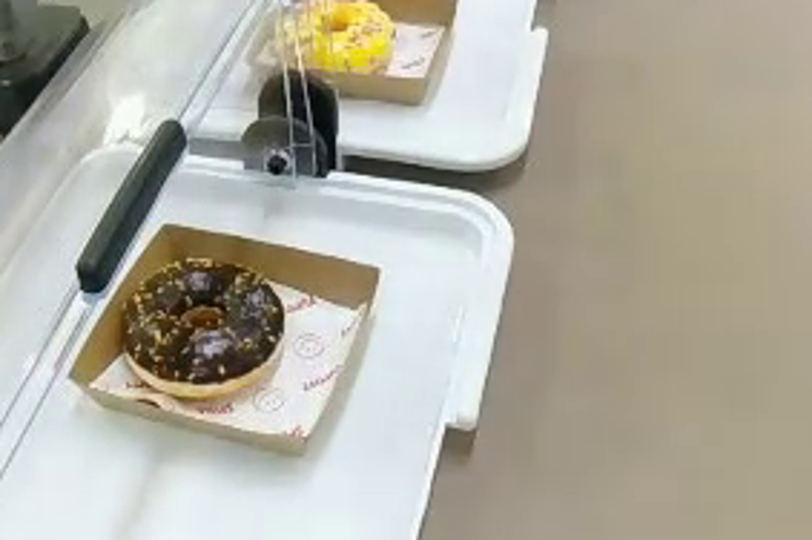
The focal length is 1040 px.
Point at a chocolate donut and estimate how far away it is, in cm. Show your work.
Position in the image: (205, 317)
Endpoints: (125, 311), (281, 337)
Size in pixels = √((281 - 125)² + (337 - 311)²) = 158 px
Real size ≈ 8.9 cm
Distance from the camera = focal length · real size / size in pixels = 1040 · 8.9 / 158 = 58.6 cm
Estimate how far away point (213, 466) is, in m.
0.545
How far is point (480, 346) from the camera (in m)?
0.572
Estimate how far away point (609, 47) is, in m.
0.801
